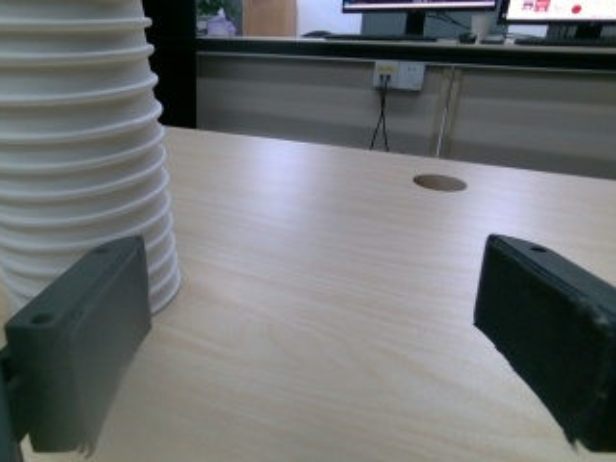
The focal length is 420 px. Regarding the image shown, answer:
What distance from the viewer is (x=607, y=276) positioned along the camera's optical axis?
0.861ft

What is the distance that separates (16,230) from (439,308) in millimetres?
203

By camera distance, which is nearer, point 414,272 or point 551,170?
point 414,272

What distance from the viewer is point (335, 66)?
1530 mm

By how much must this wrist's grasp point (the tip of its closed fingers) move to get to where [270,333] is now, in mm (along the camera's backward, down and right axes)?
(-87, 43, -18)

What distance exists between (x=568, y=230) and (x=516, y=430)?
0.217 m

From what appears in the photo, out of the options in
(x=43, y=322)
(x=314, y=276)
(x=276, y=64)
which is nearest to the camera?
(x=43, y=322)

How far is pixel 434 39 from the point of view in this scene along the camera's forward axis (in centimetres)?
156.9

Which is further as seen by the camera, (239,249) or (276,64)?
(276,64)

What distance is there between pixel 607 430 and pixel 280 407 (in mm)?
111

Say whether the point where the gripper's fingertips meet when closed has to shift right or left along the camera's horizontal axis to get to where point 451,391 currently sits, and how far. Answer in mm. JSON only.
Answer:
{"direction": "right", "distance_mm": 57}

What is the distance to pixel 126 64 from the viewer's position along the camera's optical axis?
0.161m

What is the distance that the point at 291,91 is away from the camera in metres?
1.626

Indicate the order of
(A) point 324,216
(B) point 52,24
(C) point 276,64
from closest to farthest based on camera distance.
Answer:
(B) point 52,24, (A) point 324,216, (C) point 276,64

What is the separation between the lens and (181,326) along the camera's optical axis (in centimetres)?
20.1

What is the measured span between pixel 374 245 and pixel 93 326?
9.05 inches

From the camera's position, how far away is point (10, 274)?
178 millimetres

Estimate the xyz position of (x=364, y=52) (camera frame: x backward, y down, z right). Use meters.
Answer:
(-1.460, -0.616, 0.194)

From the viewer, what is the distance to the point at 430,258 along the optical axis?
0.896 ft

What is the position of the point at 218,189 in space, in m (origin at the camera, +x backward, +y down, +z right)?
(-0.373, -0.037, -0.081)

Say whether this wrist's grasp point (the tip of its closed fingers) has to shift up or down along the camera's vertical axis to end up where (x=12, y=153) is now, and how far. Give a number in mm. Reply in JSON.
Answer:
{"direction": "up", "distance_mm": 36}

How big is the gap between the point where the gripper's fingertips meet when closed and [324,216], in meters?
0.217

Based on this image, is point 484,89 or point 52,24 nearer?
point 52,24

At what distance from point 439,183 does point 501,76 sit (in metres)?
1.180

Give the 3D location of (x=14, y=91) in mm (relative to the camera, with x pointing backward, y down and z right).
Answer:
(-140, -49, -104)

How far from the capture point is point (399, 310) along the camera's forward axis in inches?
8.67

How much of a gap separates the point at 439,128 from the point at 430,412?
1.462m
